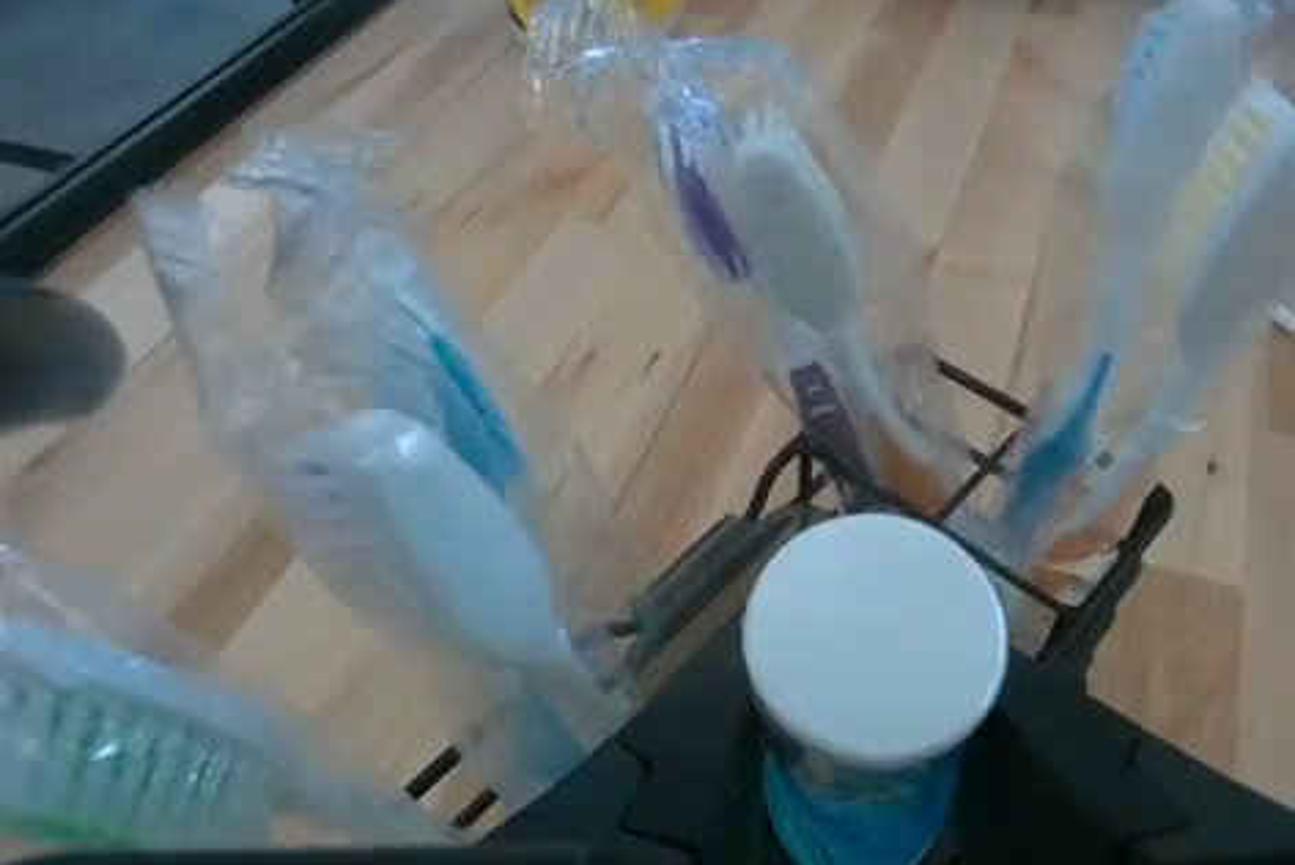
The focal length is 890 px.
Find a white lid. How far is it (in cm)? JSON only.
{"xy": [873, 621], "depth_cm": 8.3}
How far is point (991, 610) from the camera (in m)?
0.083
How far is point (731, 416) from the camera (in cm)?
34.1
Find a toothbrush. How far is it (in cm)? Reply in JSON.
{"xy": [1252, 201], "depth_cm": 10.9}
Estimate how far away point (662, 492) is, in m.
0.319
